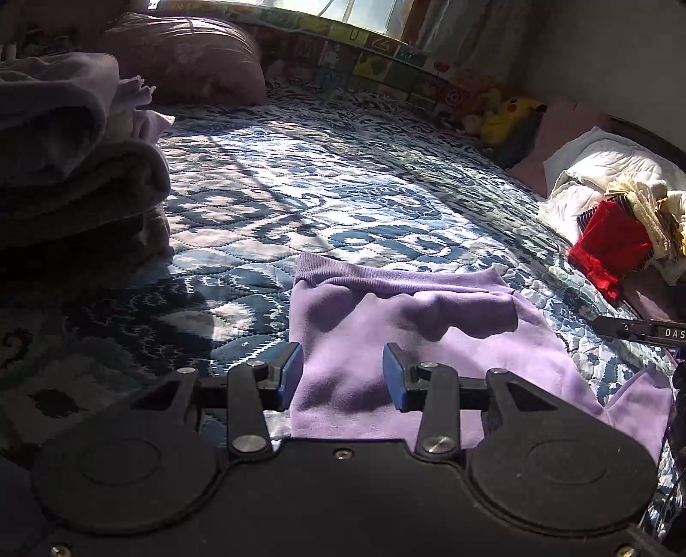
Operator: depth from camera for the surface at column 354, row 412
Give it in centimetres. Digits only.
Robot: 21.1
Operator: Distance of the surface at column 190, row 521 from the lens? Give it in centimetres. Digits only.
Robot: 3.8
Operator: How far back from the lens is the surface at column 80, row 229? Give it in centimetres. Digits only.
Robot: 20.0
